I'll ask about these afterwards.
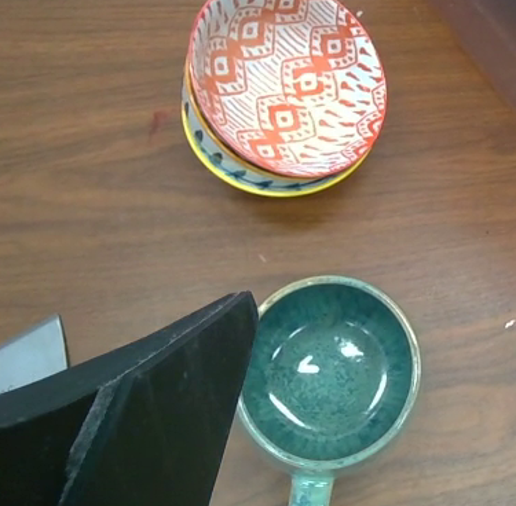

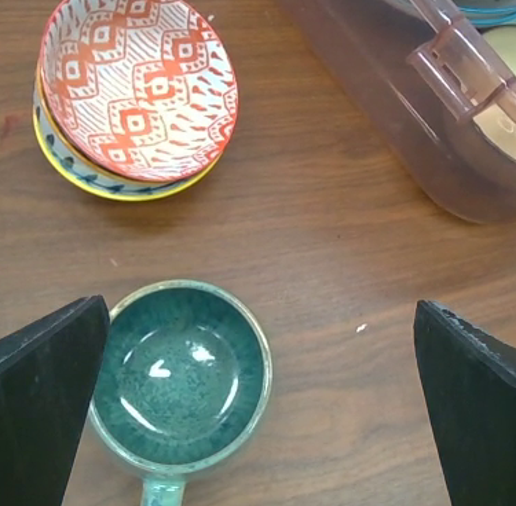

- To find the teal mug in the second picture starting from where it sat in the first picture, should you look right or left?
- left
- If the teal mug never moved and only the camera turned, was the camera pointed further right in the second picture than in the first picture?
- yes
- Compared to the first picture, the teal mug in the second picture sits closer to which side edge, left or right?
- left
